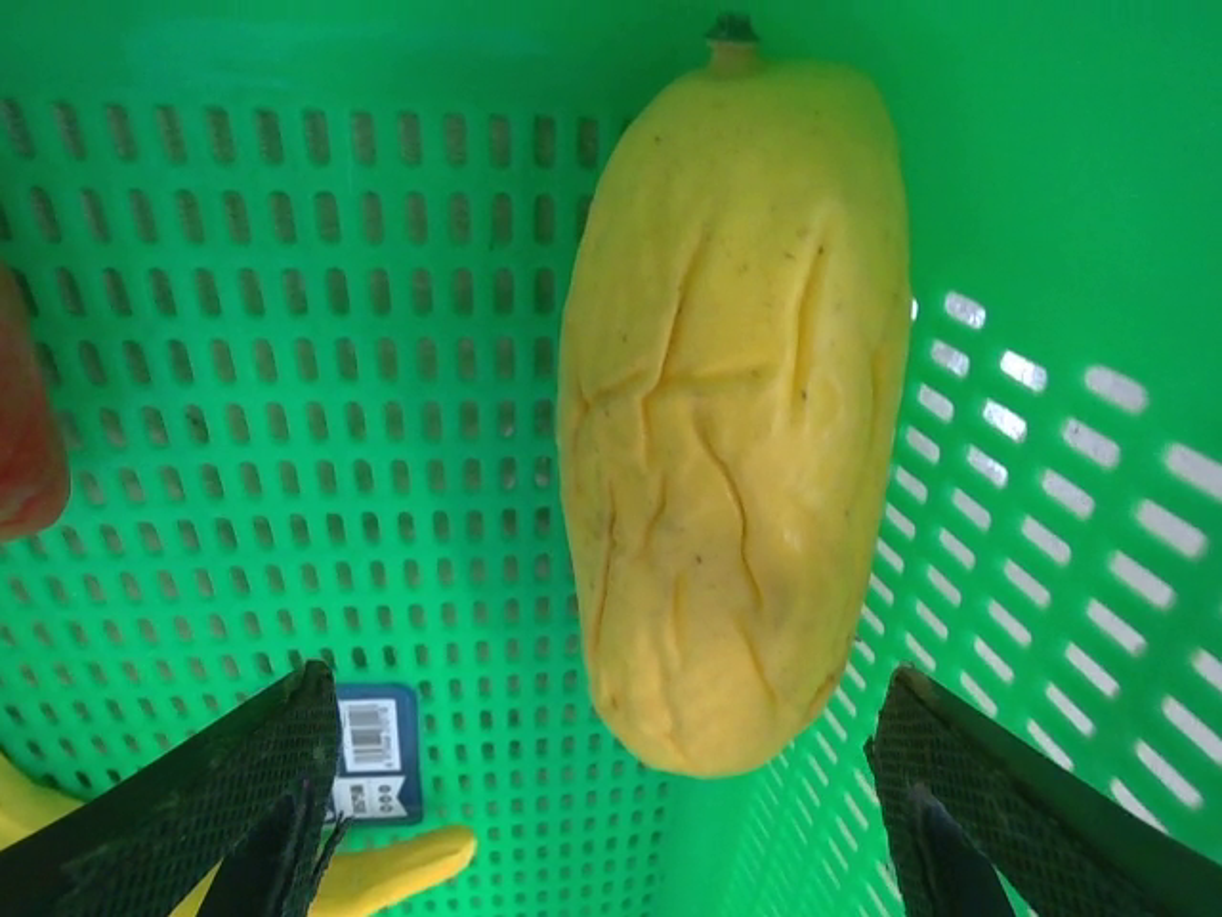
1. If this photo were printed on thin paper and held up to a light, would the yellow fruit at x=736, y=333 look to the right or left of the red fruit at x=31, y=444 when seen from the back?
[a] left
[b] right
[a] left
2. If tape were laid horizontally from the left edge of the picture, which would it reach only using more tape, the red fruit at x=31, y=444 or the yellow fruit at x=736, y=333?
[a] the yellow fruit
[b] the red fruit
[a] the yellow fruit
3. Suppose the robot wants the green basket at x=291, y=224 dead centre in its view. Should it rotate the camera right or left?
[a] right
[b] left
[b] left
